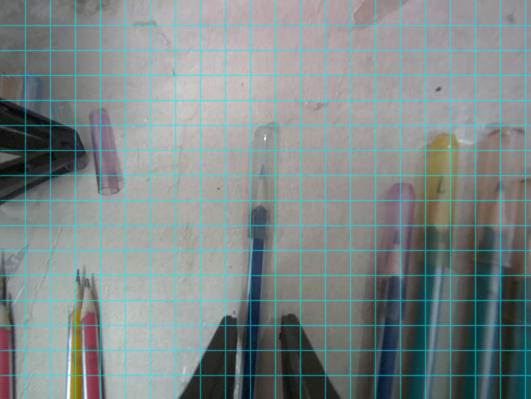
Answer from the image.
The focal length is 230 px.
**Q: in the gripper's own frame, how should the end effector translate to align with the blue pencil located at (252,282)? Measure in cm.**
Left: 0.3 centimetres, up: 1.3 centimetres

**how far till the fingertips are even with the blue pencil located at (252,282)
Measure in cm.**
About 1.4 centimetres

